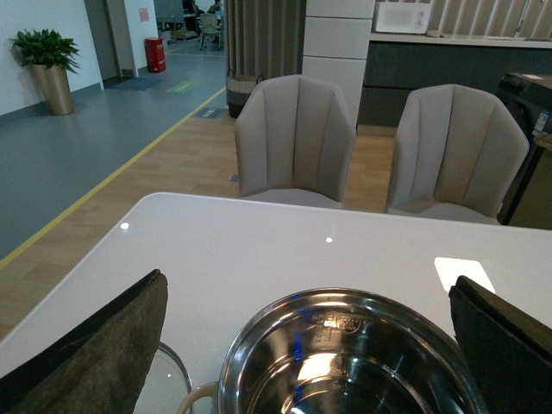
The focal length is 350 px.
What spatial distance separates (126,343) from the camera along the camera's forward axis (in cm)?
7.8

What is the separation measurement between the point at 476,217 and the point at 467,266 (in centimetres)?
80.8

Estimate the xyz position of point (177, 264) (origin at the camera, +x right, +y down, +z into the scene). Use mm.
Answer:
(-184, 100, 647)

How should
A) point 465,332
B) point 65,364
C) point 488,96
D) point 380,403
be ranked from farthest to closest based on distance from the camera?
1. point 488,96
2. point 380,403
3. point 465,332
4. point 65,364

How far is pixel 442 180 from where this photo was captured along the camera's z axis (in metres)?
1.400

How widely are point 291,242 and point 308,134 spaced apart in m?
0.810

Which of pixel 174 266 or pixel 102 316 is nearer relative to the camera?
pixel 102 316

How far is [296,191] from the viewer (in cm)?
151.2

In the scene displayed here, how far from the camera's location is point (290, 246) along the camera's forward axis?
698 mm

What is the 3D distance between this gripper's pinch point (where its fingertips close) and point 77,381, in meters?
0.061

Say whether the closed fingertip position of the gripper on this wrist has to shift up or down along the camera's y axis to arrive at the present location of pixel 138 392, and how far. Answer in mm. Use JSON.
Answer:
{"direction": "down", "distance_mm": 25}

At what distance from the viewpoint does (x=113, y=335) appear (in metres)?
0.073

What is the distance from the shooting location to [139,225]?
2.489 ft

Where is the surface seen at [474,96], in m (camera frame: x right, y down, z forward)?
(0.720, -0.413, 1.228)

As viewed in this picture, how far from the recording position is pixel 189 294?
1.894ft

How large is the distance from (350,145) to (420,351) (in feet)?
3.445

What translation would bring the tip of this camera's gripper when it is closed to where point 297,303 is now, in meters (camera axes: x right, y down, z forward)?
(0.016, 0.079, 0.273)

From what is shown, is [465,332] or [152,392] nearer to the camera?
[465,332]

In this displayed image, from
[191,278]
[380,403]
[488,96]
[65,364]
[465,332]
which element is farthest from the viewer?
[488,96]

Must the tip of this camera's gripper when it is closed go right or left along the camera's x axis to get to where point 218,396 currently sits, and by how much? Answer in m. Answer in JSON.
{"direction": "left", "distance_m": 0.056}

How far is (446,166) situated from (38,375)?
1506 millimetres

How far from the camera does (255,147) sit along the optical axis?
1.411 meters

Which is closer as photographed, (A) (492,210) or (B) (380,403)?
(B) (380,403)

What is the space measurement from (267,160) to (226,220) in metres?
0.742

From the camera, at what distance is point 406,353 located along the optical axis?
363 mm

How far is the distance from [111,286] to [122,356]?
0.579 metres

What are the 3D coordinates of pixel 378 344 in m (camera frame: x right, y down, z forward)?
(0.114, 0.148, 0.379)
